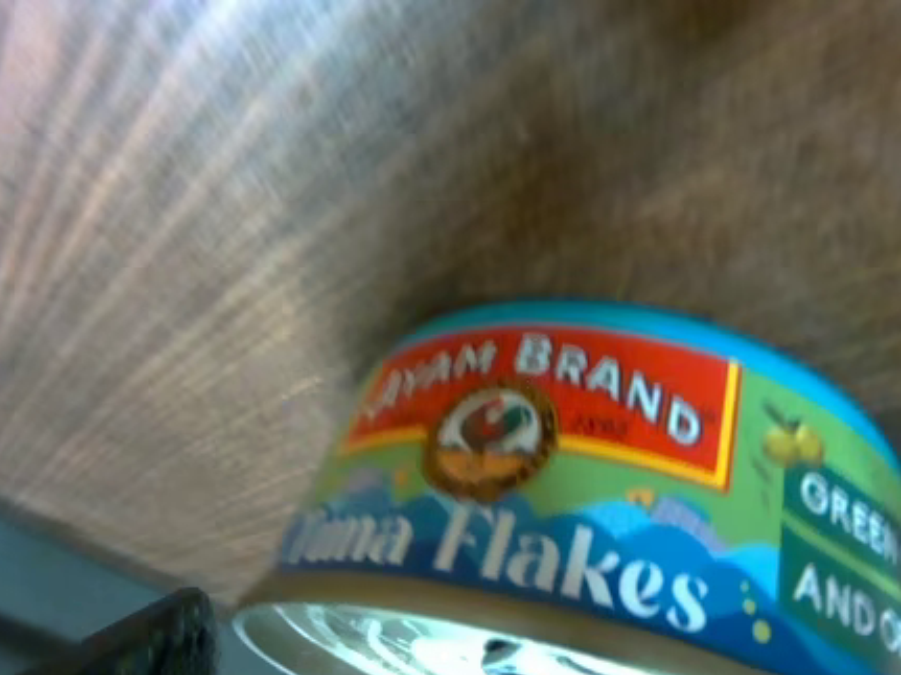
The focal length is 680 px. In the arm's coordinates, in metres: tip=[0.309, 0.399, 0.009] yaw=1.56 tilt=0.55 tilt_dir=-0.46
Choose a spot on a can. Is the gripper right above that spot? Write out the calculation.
Can: at (594, 571)
Where the gripper would land: (573, 508)
Gap right in the picture ≈ 0.007 m
Gap up in the picture ≈ 0.045 m, after correcting for the viewing angle (in raw pixels, the point is below the landing spot)
Picture right, in the arm's axes = (cos(yaw), sin(yaw)) = (cos(1.56), sin(1.56)) = (0.011, 1.000)
Picture up, in the arm's axes = (-sin(yaw), cos(yaw)) = (-1.000, 0.011)
Move = gap right × picture right + gap up × picture up = 0.007 × (0.011, 1.000) + 0.045 × (-1.000, 0.011) = (-0.045, 0.007) m
Goal = tip + move = (0.309, 0.399) + (-0.045, 0.007) = (0.264, 0.406) m
Distance to move = √((-0.045)² + 0.007²) = 0.046 m
Lined up (within 0.02 m)? 0.046 ≥ 0.02, so no
